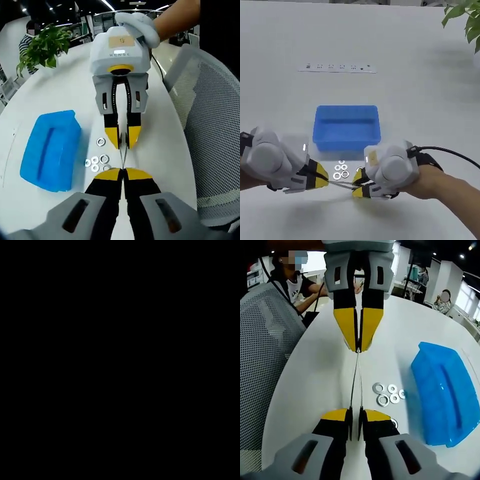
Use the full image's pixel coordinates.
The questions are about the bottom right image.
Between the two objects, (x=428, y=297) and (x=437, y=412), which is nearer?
(x=437, y=412)

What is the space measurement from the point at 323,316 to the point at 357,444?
0.311 metres

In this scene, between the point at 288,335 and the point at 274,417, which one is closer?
the point at 274,417

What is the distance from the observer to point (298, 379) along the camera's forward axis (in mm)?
145

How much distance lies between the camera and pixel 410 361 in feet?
0.651

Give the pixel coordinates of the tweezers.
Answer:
[354,382]

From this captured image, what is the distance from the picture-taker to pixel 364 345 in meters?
0.109

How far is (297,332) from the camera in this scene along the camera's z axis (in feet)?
0.707

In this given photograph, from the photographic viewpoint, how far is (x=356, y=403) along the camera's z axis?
0.134m

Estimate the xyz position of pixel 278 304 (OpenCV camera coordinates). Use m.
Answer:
(-0.176, -0.122, 0.154)

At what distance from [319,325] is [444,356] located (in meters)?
0.308

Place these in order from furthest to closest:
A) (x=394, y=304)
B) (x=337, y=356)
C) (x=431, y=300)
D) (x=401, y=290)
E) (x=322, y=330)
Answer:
(x=431, y=300)
(x=401, y=290)
(x=394, y=304)
(x=322, y=330)
(x=337, y=356)

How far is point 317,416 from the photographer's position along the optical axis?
0.377 ft

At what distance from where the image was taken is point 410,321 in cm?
32.7

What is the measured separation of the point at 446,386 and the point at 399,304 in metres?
0.440

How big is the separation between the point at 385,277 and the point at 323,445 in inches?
6.01

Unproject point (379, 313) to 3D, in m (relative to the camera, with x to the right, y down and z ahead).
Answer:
(0.020, -0.046, 0.096)

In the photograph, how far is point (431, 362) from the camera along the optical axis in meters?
0.127
